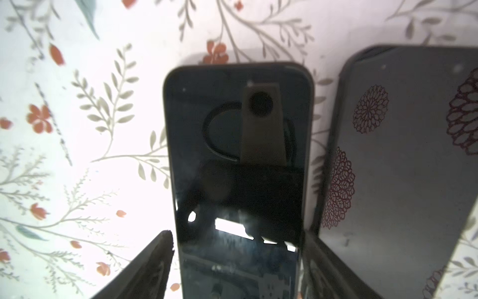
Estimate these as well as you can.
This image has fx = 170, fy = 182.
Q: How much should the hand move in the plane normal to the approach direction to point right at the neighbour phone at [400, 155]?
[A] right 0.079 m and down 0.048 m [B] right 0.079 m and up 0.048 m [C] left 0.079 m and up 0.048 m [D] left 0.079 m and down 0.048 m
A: [B]
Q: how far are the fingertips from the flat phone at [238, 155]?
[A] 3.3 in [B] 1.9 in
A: [B]
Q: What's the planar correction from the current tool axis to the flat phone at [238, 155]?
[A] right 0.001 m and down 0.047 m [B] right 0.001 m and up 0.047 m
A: [B]
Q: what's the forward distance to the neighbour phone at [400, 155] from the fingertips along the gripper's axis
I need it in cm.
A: 0.6 cm
